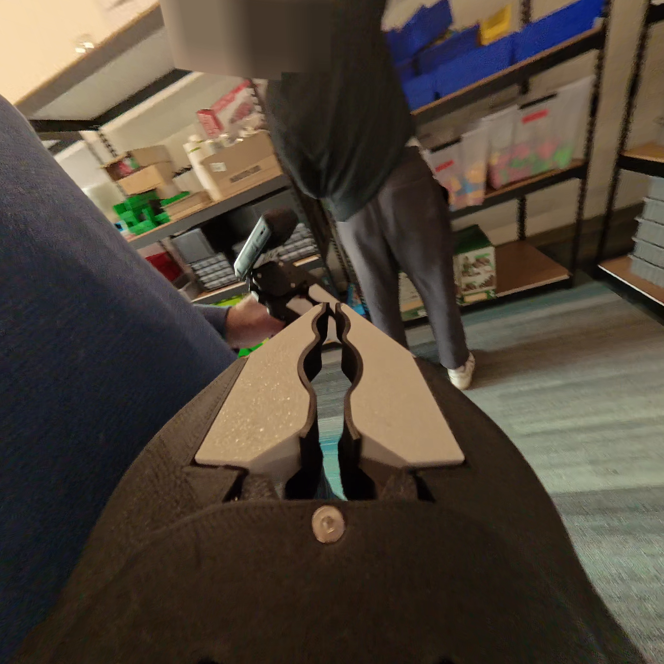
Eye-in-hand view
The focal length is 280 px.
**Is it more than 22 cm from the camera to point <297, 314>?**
yes

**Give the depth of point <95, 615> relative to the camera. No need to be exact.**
about 4 cm

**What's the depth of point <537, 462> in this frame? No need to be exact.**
about 103 cm

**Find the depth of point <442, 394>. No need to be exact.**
about 8 cm

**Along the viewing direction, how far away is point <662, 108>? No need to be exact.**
about 157 cm

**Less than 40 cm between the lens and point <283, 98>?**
no

